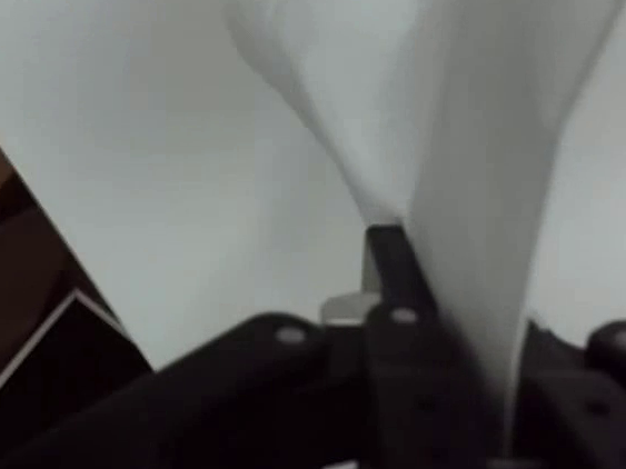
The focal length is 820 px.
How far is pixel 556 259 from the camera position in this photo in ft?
1.526

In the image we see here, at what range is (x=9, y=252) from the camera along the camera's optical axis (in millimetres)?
1107

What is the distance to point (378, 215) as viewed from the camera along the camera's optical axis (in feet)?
0.579

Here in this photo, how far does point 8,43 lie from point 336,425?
0.423m

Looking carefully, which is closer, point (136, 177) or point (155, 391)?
point (155, 391)

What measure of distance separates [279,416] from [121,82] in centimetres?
38.5

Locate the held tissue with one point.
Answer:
(509, 23)

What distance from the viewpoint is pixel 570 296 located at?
1.563ft

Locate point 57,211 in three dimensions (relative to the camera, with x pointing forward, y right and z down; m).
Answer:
(0.538, -0.172, -0.015)

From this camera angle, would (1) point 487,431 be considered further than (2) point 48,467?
Yes

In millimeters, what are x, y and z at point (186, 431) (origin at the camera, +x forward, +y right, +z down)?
(99, -15, 24)

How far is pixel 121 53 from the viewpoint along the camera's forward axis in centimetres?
46.1

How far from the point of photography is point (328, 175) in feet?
1.542

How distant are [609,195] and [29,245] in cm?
90.2

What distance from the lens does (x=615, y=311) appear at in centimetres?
47.5

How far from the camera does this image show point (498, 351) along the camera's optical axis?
12.2 centimetres

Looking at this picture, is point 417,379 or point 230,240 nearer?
point 417,379

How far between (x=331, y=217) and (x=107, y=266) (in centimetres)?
16.8
